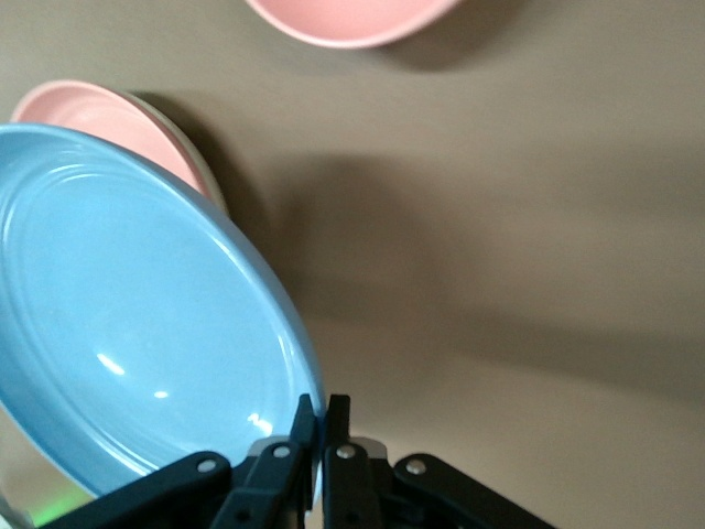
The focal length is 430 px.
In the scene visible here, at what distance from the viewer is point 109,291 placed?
0.190m

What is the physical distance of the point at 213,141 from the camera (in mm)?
280

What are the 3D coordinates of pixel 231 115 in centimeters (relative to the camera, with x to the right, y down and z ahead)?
(-7.8, -9.5, 26.7)

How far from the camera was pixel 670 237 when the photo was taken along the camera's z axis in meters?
0.197

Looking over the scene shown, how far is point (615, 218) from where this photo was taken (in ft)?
0.666

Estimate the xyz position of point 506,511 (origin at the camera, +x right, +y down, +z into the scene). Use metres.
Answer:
(0.033, 0.055, 0.094)

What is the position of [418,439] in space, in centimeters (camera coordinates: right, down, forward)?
(4.4, 12.1, 29.8)

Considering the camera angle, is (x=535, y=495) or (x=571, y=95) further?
(x=535, y=495)

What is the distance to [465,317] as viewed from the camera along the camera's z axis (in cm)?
25.2

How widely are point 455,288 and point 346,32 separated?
0.145 metres

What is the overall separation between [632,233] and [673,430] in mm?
113

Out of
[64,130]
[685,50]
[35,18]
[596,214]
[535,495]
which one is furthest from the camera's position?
[35,18]

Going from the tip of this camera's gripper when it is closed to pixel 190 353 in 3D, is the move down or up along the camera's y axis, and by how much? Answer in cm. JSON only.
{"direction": "up", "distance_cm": 2.1}

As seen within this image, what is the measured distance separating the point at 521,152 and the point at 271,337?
0.487 feet

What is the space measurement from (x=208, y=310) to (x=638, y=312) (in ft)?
0.677

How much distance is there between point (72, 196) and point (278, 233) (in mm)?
130

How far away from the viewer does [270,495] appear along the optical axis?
0.308 feet

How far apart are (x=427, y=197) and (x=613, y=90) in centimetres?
9.7

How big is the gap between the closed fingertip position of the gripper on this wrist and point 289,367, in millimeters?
25

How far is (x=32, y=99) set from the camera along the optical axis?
27.4cm

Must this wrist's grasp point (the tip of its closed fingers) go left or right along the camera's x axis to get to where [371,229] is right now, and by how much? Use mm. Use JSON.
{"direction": "right", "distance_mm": 21}

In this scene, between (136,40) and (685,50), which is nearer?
(685,50)

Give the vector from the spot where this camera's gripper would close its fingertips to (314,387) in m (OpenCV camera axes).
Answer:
(-0.003, -0.020, -0.022)

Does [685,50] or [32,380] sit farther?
[32,380]

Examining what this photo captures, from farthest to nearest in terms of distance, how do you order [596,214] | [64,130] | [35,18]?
1. [35,18]
2. [596,214]
3. [64,130]

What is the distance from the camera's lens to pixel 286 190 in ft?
0.887

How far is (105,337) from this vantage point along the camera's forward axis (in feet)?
0.669
